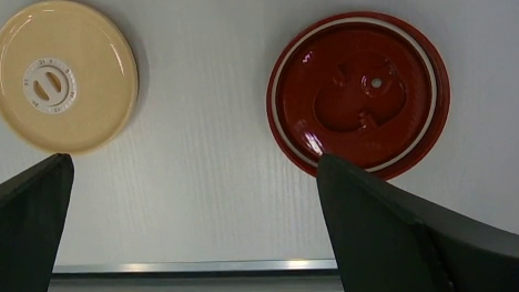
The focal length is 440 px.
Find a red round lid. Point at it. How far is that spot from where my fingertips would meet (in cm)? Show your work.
Where the fingertips would meet: pixel (193, 165), depth ≈ 14.9 cm
Red round lid: pixel (360, 87), depth ≈ 29.4 cm
Ahead = object depth − fingertip depth = 29.4 − 14.9 = 14.5 cm
Right of the fingertips ≈ 11.2 cm
Down from the fingertips ≈ -3.4 cm
Distance = √(ahead² + right² + down²) = √(14.5² + 11.2² + (-3.4)²) = 18.6 cm
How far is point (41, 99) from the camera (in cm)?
32.4
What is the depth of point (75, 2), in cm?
31.4
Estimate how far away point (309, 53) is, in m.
0.29
